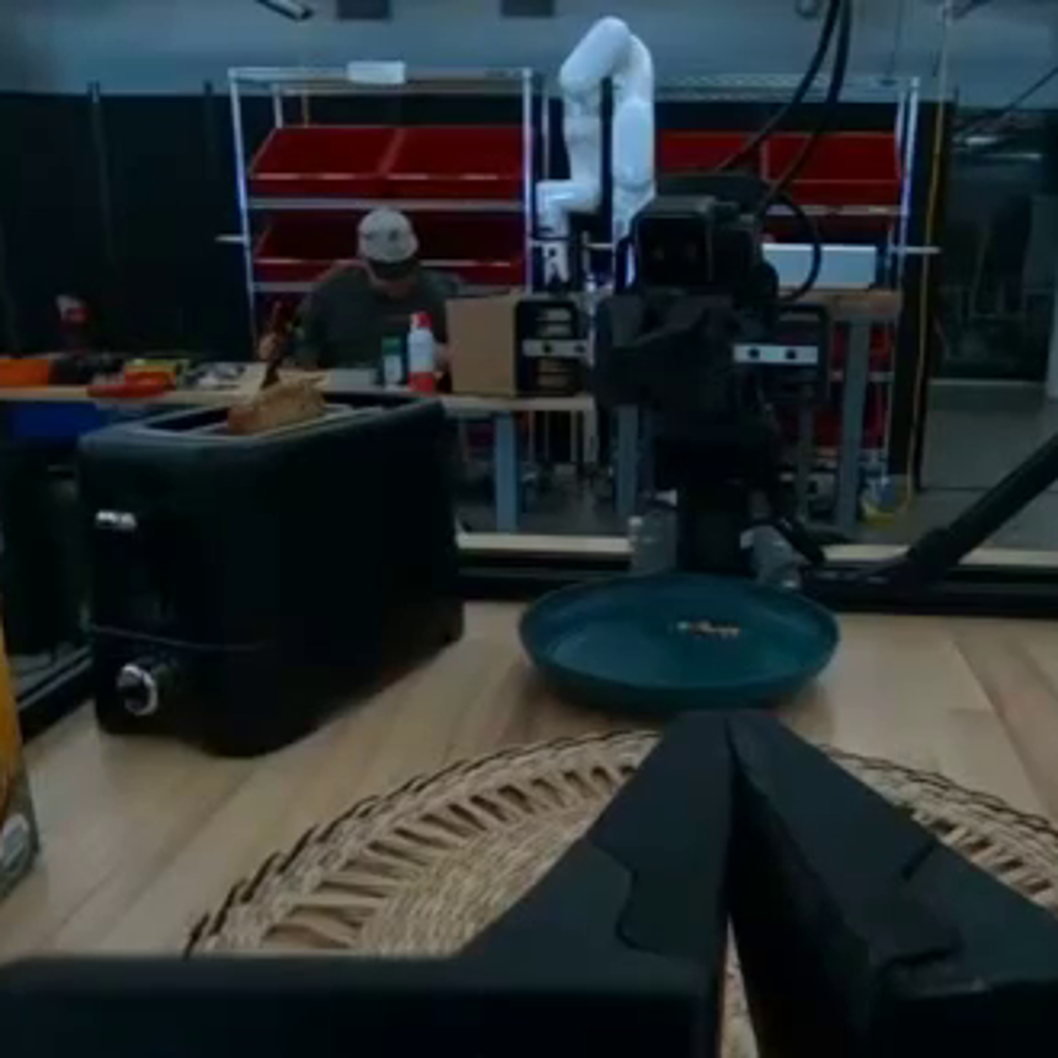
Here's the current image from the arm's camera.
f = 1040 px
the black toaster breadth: 0.22 m.
